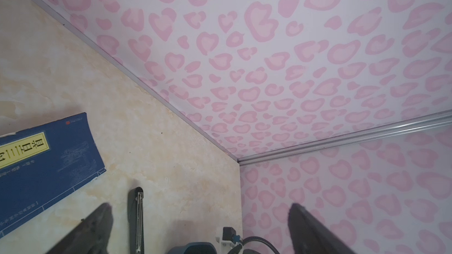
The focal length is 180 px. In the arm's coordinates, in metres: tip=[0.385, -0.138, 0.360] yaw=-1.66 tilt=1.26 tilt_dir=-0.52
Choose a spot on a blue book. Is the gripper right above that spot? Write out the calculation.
Blue book: at (13, 173)
Where the gripper would land: (5, 232)
Gap right in the picture: about -0.025 m, ignoring height (the point only appears right of the landing spot because of the viewpoint)
Gap up in the picture: about 0.072 m
Picture right, in the arm's axes = (cos(yaw), sin(yaw)) = (cos(-1.66), sin(-1.66)) = (-0.089, -0.996)
Picture up, in the arm's axes = (-sin(yaw), cos(yaw)) = (0.996, -0.089)
Move = gap right * picture right + gap up * picture up = -0.025 * (-0.089, -0.996) + 0.072 * (0.996, -0.089) = (0.074, 0.018) m
Target = tip + move = (0.385, -0.138) + (0.074, 0.018) = (0.459, -0.120) m
Length of the move = sqrt(0.074^2 + 0.018^2) = 0.076 m
Lined up (within 0.02 m)? 0.076 >= 0.02, so no
